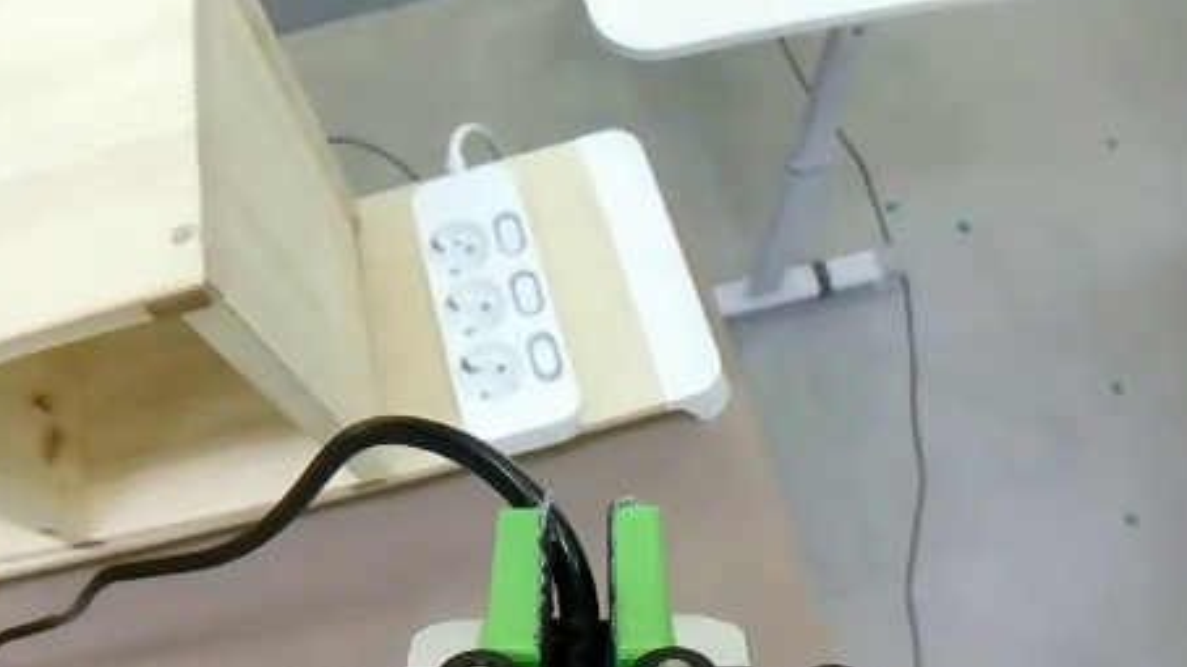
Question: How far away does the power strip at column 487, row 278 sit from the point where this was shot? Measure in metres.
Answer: 0.565

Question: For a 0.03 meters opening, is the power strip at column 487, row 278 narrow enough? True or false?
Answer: False.

